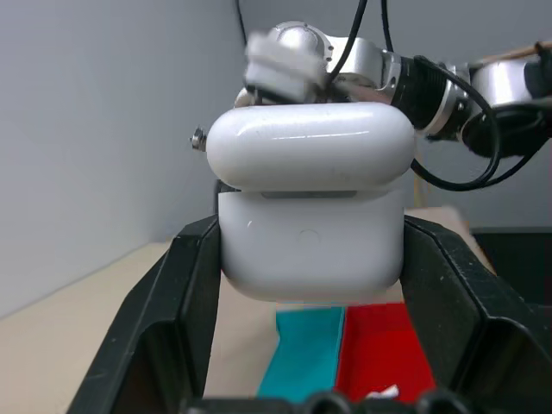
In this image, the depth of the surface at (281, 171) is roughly 7.7cm.
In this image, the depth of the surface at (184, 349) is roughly 6.3cm.
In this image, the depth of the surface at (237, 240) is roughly 8.9cm.
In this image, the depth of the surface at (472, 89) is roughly 27.9cm.
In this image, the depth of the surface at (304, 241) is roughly 8.7cm.
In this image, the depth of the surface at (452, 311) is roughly 6.5cm.
